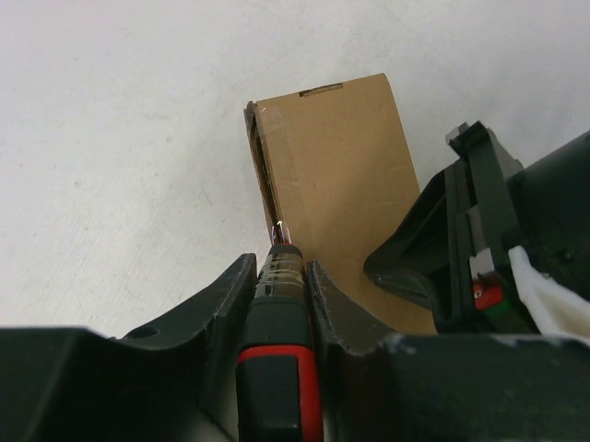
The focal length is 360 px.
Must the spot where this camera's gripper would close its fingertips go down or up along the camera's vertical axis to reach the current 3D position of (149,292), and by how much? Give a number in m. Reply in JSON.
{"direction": "down", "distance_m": 0.036}

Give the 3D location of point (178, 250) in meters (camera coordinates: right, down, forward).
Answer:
(-0.091, 0.020, 0.287)

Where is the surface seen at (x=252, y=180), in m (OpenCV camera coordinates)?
(-0.033, -0.035, 0.291)

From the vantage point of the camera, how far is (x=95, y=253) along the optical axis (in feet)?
0.951

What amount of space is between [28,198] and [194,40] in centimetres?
19.4

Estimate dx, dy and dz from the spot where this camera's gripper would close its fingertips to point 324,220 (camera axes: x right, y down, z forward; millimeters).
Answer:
(25, -20, 84)

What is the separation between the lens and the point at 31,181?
0.301 metres

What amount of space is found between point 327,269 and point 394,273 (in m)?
0.051

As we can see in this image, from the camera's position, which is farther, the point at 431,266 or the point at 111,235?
the point at 111,235

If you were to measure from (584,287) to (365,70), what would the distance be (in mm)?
246

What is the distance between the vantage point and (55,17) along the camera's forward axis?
32.0 centimetres

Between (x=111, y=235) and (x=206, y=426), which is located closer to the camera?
(x=206, y=426)

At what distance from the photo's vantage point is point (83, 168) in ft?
0.984

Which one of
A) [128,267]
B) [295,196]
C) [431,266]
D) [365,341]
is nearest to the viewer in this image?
[365,341]

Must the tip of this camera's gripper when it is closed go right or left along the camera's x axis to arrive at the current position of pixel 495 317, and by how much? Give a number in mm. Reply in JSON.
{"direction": "right", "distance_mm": 62}

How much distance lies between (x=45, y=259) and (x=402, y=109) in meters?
0.314

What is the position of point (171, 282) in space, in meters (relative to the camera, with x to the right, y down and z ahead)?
(-0.095, 0.045, 0.283)

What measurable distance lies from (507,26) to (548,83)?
0.192ft

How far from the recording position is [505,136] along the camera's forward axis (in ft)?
0.928

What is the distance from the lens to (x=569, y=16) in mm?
293

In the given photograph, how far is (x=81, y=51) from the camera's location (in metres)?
0.315

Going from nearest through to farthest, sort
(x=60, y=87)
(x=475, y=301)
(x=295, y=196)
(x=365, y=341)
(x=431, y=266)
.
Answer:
(x=365, y=341) < (x=475, y=301) < (x=431, y=266) < (x=295, y=196) < (x=60, y=87)

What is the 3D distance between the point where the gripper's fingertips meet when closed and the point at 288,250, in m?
0.016

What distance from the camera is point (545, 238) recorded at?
109 mm

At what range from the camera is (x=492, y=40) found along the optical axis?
29.4 cm

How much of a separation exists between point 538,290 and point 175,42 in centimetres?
32.6

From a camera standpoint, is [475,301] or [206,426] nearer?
[206,426]
